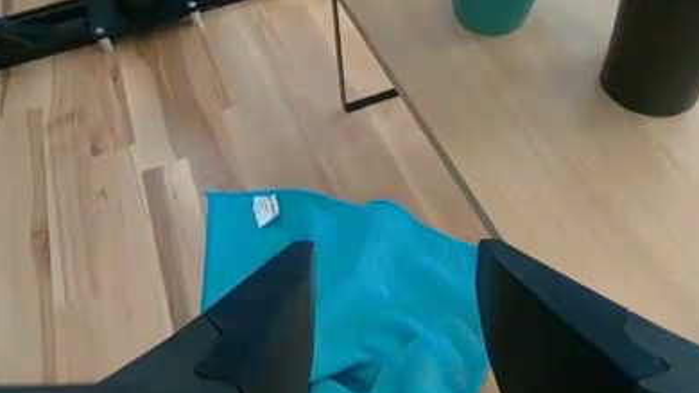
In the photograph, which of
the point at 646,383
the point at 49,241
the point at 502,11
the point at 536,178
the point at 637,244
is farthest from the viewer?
the point at 49,241

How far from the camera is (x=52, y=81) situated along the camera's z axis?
64.6cm

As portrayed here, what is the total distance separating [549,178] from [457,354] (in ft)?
0.51

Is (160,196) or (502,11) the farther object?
(160,196)

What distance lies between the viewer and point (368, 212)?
48.5 cm

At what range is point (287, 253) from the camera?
101mm

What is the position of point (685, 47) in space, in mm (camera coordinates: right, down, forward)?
(183, -81, 312)

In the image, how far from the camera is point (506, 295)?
0.297ft

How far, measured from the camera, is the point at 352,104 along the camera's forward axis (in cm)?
58.8

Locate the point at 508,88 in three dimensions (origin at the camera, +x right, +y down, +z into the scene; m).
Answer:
(0.104, -0.070, 0.378)

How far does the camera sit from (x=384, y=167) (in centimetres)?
53.9

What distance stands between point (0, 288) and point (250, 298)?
49.9 cm

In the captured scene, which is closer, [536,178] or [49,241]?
[536,178]

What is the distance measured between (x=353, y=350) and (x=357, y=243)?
0.09 metres

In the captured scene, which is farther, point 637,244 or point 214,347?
point 637,244

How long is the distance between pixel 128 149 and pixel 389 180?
26.2cm

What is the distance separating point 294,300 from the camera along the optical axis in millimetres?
84

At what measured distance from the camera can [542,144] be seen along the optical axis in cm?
34.8

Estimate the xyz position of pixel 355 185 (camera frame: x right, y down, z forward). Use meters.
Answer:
(0.006, -0.010, 0.528)

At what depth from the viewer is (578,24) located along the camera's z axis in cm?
40.9

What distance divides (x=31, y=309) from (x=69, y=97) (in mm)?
255

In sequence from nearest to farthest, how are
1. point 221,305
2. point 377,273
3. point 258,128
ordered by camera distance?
1. point 221,305
2. point 377,273
3. point 258,128

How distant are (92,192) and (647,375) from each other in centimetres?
55.6
